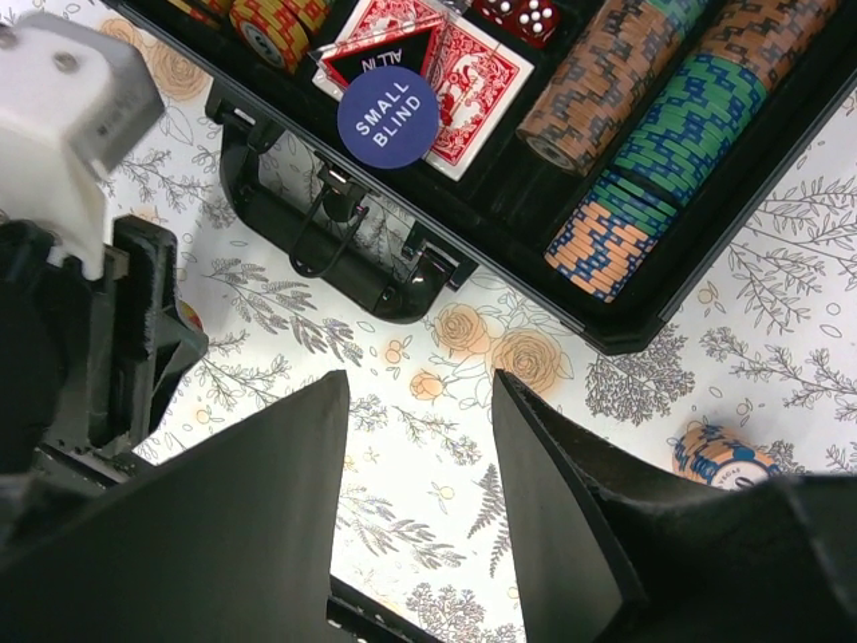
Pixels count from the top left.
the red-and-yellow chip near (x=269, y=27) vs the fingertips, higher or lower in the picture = higher
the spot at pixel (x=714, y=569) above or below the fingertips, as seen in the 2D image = below
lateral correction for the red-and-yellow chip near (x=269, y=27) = left
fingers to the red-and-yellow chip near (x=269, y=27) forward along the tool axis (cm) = 18.2
